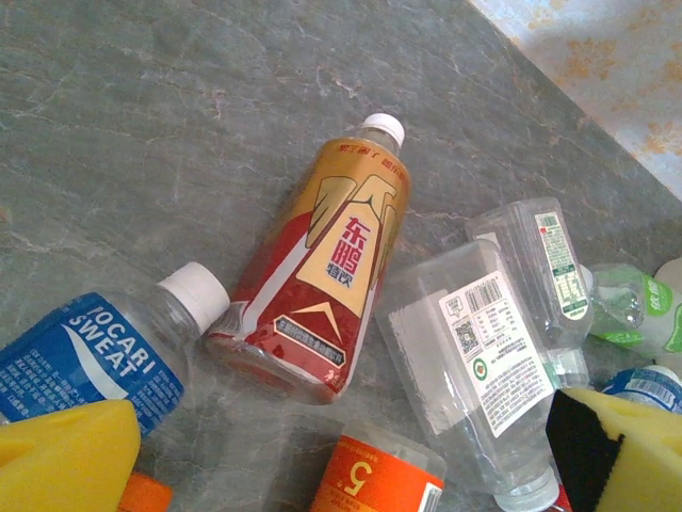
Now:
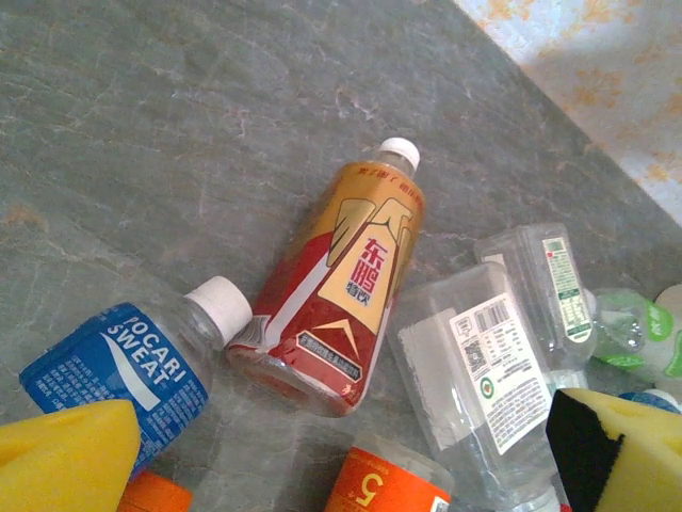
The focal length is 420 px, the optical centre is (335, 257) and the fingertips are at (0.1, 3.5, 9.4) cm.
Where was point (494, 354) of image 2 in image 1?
[487, 334]
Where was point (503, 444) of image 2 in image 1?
[498, 426]
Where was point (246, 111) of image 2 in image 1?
[221, 91]
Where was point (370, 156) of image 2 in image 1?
[353, 134]
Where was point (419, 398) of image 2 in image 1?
[411, 382]
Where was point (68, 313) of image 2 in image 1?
[36, 306]
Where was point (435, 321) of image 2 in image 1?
[424, 302]
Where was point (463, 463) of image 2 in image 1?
[457, 447]
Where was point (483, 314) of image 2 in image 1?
[474, 293]
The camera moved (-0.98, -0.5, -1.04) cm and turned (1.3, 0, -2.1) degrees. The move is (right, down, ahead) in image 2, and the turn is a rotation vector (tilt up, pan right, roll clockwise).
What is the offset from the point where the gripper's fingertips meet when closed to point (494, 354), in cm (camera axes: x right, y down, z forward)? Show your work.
In image 1: (487, 334)
Lens distortion: small
Without the rotation = (487, 334) rotated by (-1.3, 0, 2.1) degrees = (485, 349)
Parallax in x = 485 - 494 = -9 px, too small to triangulate
Depth by eye ≈ 26.5 cm
Right of the camera = (x - centre x) · depth / focal length = (494 - 335) · 26.5 / 420 = 10.0 cm
Down from the camera = (y - centre y) · depth / focal length = (354 - 257) · 26.5 / 420 = 6.1 cm
From the fingertips = (right, down, depth) - fingertips = (10.0, 6.1, 26.5) - (0.1, 3.5, 9.4) = (9.9, 2.6, 17.1) cm
Would the fingertips close on that exact spot? no
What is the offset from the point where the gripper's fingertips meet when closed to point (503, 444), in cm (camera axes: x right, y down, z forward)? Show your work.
In image 1: (498, 426)
Lens distortion: small
Without the rotation = (498, 426) rotated by (-1.3, 0, 2.1) degrees = (493, 443)
Parallax in x = 493 - 503 = -10 px
Pixels from centre = 493 - 335 = 158 px
Depth = (focal length · move right - pixels from centre · move ahead) / parallax = (420 · (-0.98) - 158 · (-1.04)) / (-10) = (-411.6 - (-164.32)) / (-10) = -247.28 / (-10) = 24.7 cm
Right of the camera ≈ 10.0 cm
Down from the camera ≈ 11.2 cm
From the fingertips = (right, down, depth) - fingertips = (10.0, 11.2, 24.7) - (0.1, 3.5, 9.4) = (9.9, 7.7, 15.3) cm
Would the fingertips close on that exact spot? no
